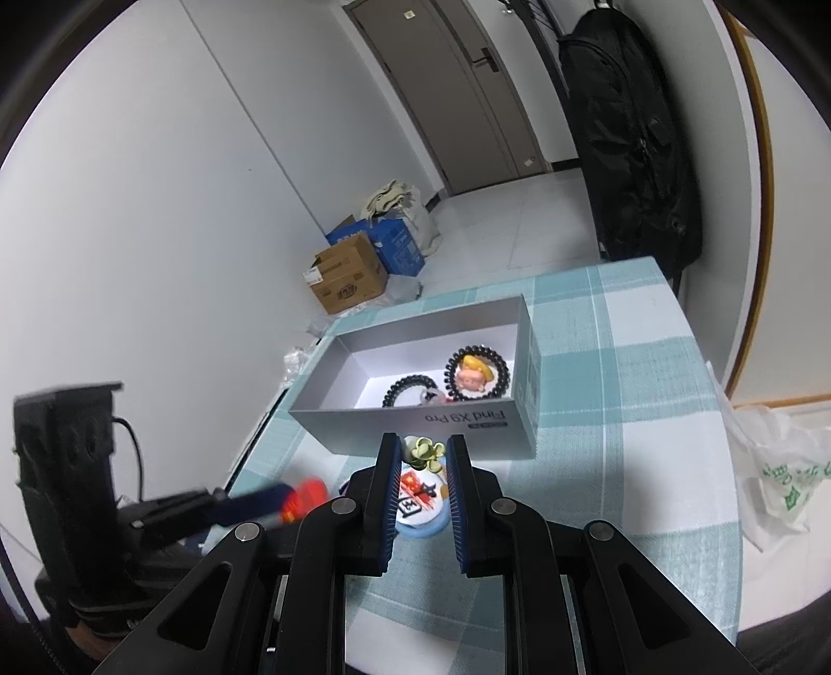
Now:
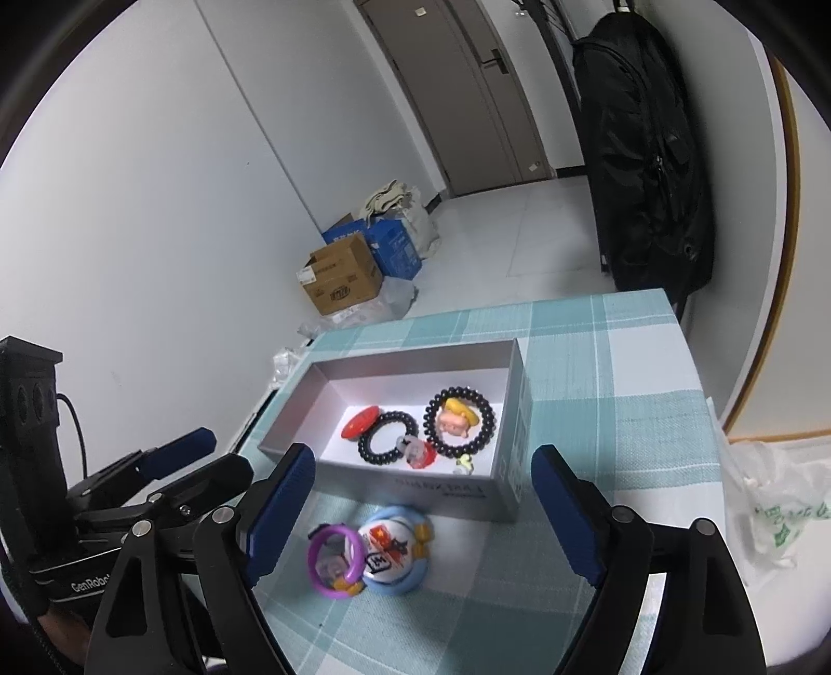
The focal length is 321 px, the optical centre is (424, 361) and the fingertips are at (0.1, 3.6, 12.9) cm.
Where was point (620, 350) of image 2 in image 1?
[617, 308]
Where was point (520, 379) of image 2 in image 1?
[528, 330]
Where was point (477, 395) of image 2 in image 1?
[491, 351]
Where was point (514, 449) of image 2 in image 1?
[529, 386]
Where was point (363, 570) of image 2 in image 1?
[395, 516]
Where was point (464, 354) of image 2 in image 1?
[477, 313]
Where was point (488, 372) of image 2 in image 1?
[499, 329]
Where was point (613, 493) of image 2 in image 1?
[621, 425]
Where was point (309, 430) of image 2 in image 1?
[334, 401]
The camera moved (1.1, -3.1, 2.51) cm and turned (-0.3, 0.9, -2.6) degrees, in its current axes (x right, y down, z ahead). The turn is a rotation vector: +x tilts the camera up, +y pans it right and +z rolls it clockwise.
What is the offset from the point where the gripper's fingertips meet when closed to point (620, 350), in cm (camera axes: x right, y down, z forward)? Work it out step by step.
In image 1: (617, 308)
Lens distortion: too large to triangulate
Depth ≈ 22.2 cm
Right of the camera ≈ 15.7 cm
Down from the camera ≈ -0.9 cm
Offset = (right, down, depth) − fingertips = (15.7, -0.9, 22.2) − (0.1, 3.6, 12.9) = (15.6, -4.5, 9.3) cm
Is that point where the fingertips would close? no
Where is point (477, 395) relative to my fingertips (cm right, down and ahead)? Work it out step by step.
In image 1: (491, 351)
Lens distortion: small
With the camera's turn undone = (491, 351) rotated by (0.3, -0.9, 2.6) degrees = (486, 352)
Shift in y = 352 − 395 = -43 px
Pixels from centre = 352 − 361 = -9 px
Depth = (focal length × move down − pixels from centre × move ahead) / shift = (321 × (-3.1) − (-9) × 2.51) / (-43) = (-995.1 − (-22.59)) / (-43) = -972.51 / (-43) = 22.6 cm
Right of the camera = (x − centre x) × depth / focal length = (477 − 424) × 22.6 / 321 = 3.7 cm
Down from the camera = (y − centre y) × depth / focal length = (395 − 361) × 22.6 / 321 = 2.4 cm
Offset = (right, down, depth) − fingertips = (3.7, 2.4, 22.6) − (0.1, 3.6, 12.9) = (3.6, -1.2, 9.7) cm
Is that point where the fingertips would close? no
